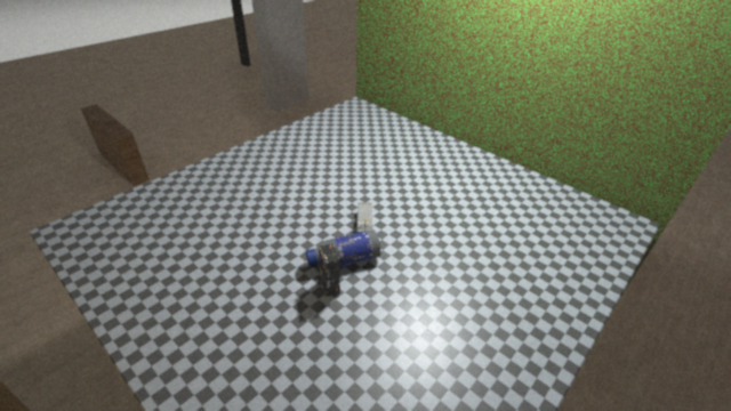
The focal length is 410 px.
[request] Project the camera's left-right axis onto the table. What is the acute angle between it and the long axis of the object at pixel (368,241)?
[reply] 20°.
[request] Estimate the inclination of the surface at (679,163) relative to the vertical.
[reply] 0°.
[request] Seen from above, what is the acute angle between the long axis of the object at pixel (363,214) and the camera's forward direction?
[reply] 1°.
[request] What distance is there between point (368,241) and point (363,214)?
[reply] 10 cm.
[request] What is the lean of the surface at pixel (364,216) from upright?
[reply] 90°.
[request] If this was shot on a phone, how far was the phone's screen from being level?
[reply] 52°.
